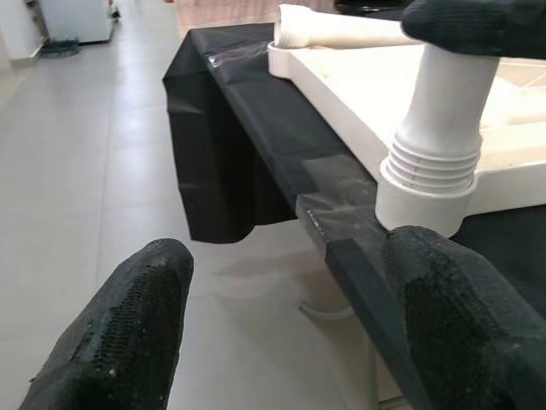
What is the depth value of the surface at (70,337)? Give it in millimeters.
It's roughly 64 millimeters from the lens.

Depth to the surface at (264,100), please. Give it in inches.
About 17.2 inches from the camera.

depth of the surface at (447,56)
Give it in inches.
7.0 inches, roughly.

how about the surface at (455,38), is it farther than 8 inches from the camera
no

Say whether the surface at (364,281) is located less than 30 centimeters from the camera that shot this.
yes

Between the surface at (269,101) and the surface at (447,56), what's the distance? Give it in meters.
Just about 0.273 meters.

